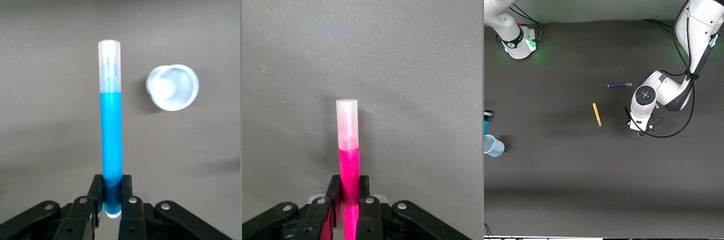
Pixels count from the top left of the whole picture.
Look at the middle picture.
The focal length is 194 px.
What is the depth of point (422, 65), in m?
0.152
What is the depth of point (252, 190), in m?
0.187
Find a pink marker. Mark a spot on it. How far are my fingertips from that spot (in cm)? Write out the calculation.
Where the fingertips would meet: pixel (350, 195), depth ≈ 16.4 cm
Pink marker: pixel (349, 160), depth ≈ 13.4 cm
Forward = object depth - fingertip depth = 13.4 - 16.4 = -3.0 cm
Right of the fingertips ≈ 0.1 cm
Down from the fingertips ≈ -3.6 cm
Straight-line distance = sqrt(forward^2 + right^2 + down^2) = sqrt((-3.0)^2 + 0.1^2 + (-3.6)^2) = 4.7 cm
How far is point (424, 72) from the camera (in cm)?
15.3
